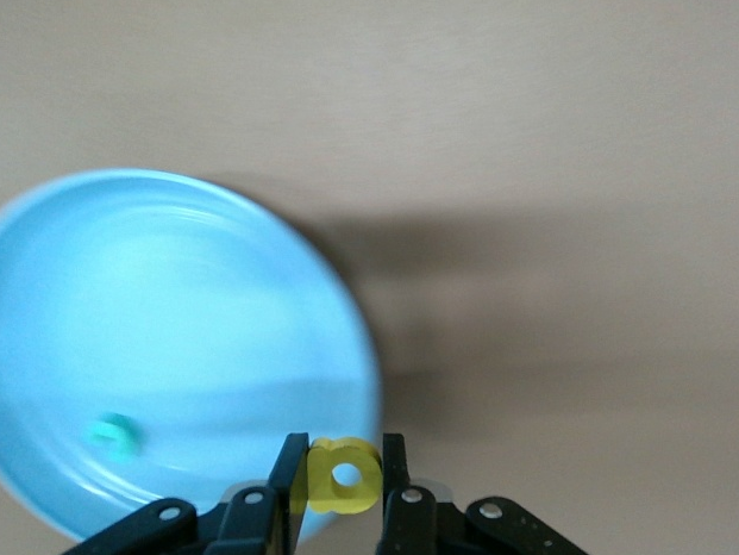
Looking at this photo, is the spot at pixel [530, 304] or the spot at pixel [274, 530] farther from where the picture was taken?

The spot at pixel [530, 304].

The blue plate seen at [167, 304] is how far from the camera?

219 mm.

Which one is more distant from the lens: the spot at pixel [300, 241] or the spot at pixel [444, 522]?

The spot at pixel [300, 241].

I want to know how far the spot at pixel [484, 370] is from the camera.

222 mm.

